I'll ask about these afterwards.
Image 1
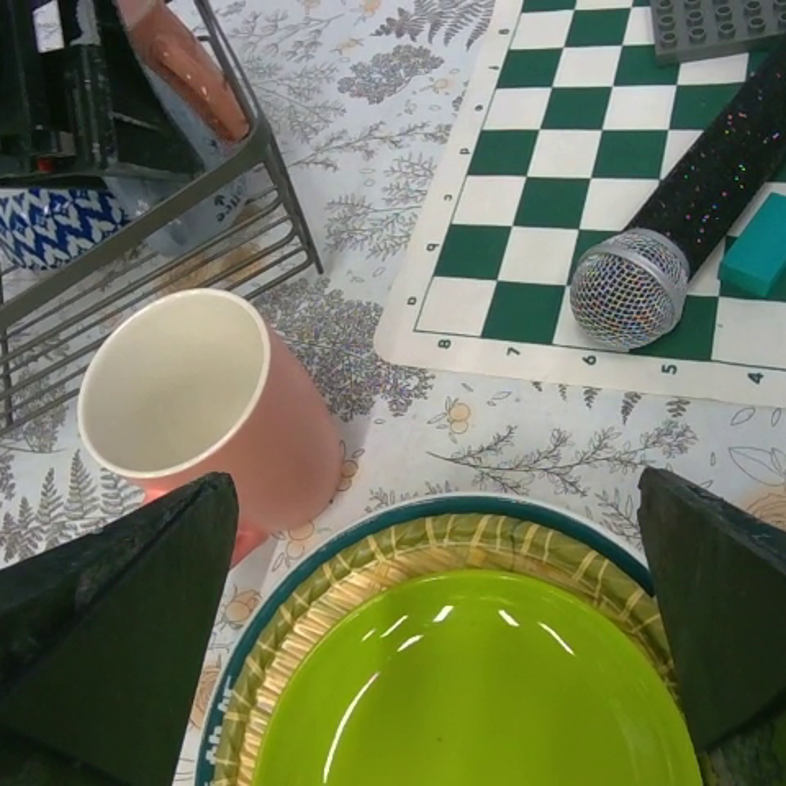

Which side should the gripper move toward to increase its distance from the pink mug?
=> right
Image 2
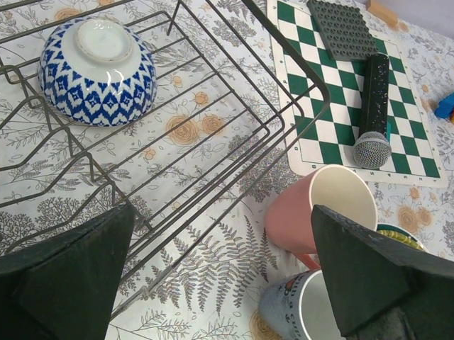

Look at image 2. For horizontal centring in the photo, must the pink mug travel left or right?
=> left
